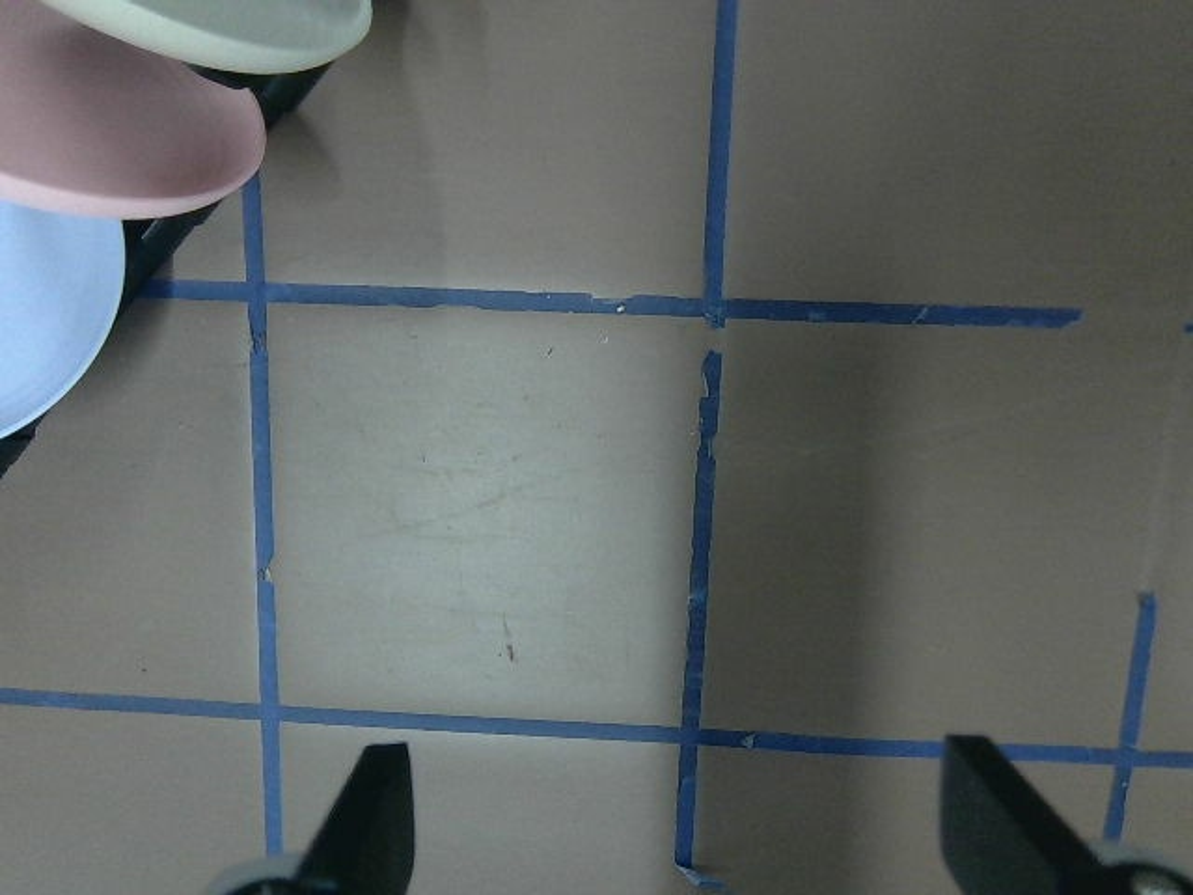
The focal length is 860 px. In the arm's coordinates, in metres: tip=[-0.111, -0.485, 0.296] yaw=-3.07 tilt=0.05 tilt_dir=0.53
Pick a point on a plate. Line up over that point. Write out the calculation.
Plate: pixel (60, 260)
Spot straight below the gripper: (652, 481)
Gap right in the picture ≈ -0.293 m
Gap up in the picture ≈ 0.123 m
Picture right, in the arm's axes = (cos(yaw), sin(yaw)) = (cos(-3.07), sin(-3.07)) = (-0.997, -0.072)
Picture up, in the arm's axes = (-sin(yaw), cos(yaw)) = (0.072, -0.997)
Move = gap right · picture right + gap up · picture up = -0.293 · (-0.997, -0.072) + 0.123 · (0.072, -0.997) = (0.301, -0.102) m
Target = tip + move = (-0.111, -0.485) + (0.301, -0.102) = (0.190, -0.587) m
Distance to move = √(0.301² + (-0.102)²) = 0.318 m
Lined up before moving (within 0.02 m)? 0.318 ≥ 0.02, so no
